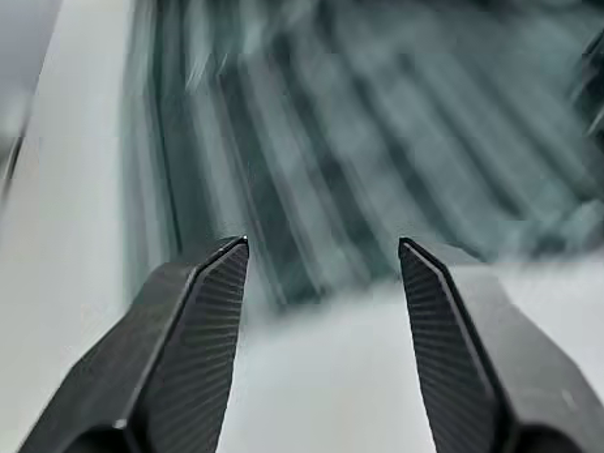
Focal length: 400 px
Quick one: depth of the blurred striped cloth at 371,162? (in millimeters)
roughly 230 mm
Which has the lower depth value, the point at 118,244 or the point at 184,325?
the point at 184,325
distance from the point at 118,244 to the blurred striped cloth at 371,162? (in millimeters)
roughly 144 mm
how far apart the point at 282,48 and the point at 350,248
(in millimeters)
roughly 172 mm
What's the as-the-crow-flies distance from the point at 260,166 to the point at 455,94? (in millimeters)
roughly 140 mm
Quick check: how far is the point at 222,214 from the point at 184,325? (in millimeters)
roughly 154 mm
